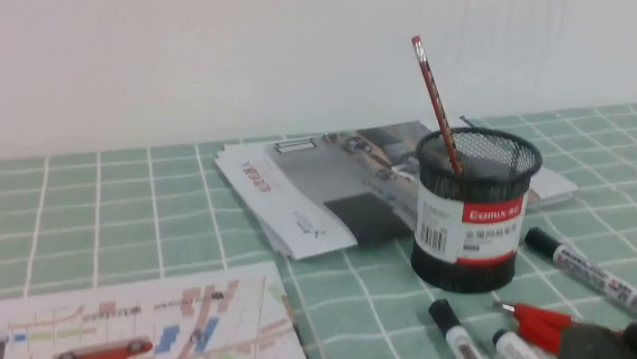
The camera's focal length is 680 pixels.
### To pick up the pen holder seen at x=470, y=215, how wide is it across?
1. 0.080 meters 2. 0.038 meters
1.

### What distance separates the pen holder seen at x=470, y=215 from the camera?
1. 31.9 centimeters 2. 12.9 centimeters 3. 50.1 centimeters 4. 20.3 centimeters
3.

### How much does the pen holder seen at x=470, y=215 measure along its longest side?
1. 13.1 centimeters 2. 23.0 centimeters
1.

